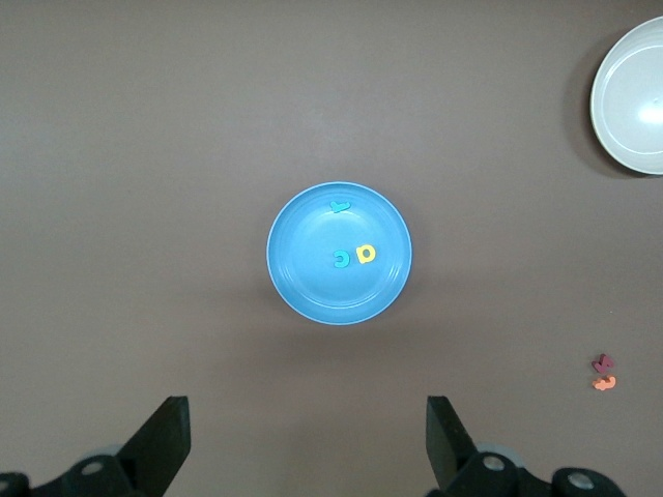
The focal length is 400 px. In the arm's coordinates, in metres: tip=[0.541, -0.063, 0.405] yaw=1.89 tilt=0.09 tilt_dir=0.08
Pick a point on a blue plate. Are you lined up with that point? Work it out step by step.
Blue plate: at (339, 245)
Spot straight below the gripper: (333, 247)
Offset right in the picture ≈ 0.008 m
Offset up in the picture ≈ 0.003 m
Picture right, in the arm's axes = (cos(yaw), sin(yaw)) = (cos(1.89), sin(1.89)) = (-0.314, 0.949)
Picture up, in the arm's axes = (-sin(yaw), cos(yaw)) = (-0.949, -0.314)
Move = offset right × picture right + offset up × picture up = 0.008 × (-0.314, 0.949) + 0.003 × (-0.949, -0.314) = (-0.005, 0.007) m
New position = tip + move = (0.541, -0.063) + (-0.005, 0.007) = (0.536, -0.056) m
Distance to move = √((-0.005)² + 0.007²) = 0.009 m
Lined up (within 0.02 m)? 0.009 < 0.02, so yes
